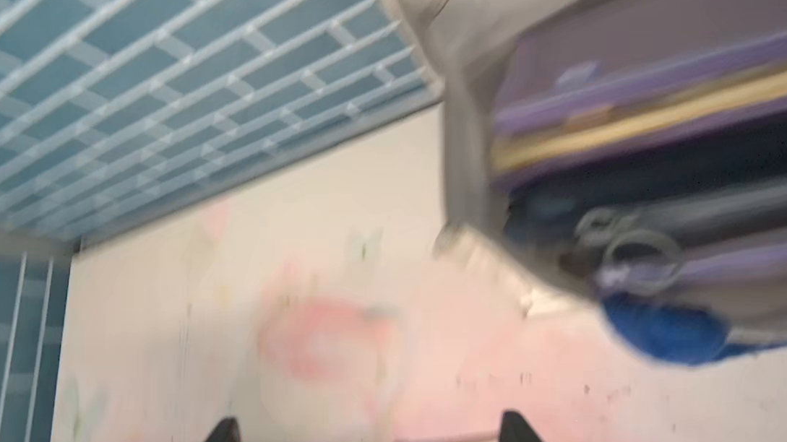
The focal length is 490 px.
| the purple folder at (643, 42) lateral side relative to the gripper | right |
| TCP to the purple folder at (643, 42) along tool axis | 0.168 m |
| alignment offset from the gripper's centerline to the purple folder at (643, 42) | right: 0.135 m, up: 0.029 m |
